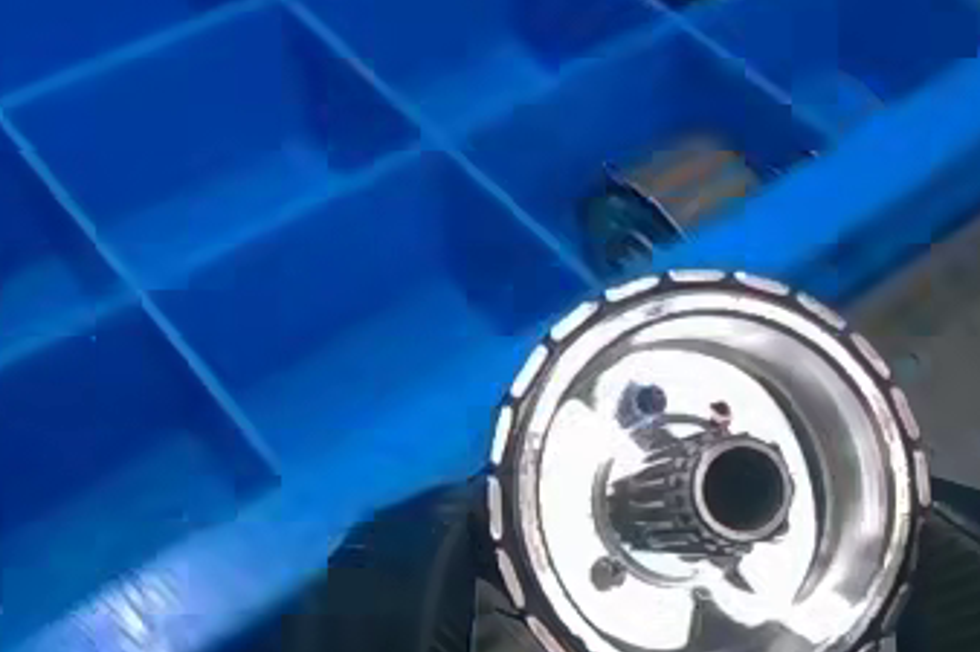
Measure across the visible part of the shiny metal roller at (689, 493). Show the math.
Real span ~ 3.5 cm
Endpoints: (494, 441), (911, 553)
Apparent span = sqrt((911 - 494)**2 + (553 - 441)**2) = 432 px
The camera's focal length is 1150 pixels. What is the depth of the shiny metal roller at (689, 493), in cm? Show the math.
Distance = focal length * real span / apparent span = 1150 * 3.5 / 432 = 9.3 cm
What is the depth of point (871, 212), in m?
0.189
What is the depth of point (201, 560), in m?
0.141
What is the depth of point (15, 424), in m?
0.188
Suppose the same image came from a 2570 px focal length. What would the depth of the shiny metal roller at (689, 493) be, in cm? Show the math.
Distance = focal length * real span / apparent span = 2570 * 3.5 / 432 = 20.8 cm
